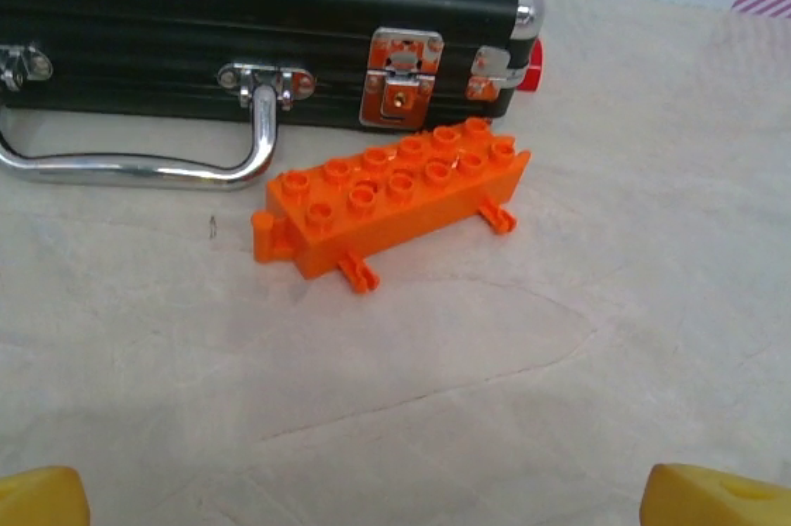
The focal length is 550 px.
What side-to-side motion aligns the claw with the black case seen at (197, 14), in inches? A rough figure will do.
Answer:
Best guess: 2 inches left.
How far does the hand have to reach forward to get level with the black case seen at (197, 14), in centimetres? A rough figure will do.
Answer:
Approximately 15 centimetres.
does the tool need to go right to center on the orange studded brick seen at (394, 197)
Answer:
yes
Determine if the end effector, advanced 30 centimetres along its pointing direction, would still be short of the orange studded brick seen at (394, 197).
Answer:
no
